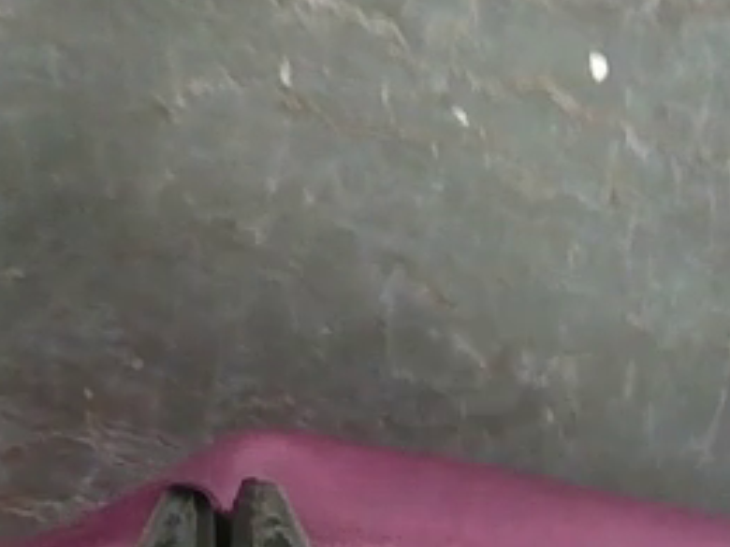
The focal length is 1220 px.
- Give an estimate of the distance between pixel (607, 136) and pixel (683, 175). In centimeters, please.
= 3.4
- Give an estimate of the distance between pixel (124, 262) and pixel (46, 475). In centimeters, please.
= 6.1
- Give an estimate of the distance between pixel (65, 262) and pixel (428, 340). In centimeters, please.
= 11.5
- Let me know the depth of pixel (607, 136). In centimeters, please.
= 40.5
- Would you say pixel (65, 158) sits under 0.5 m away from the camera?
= yes
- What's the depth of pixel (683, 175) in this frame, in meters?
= 0.421
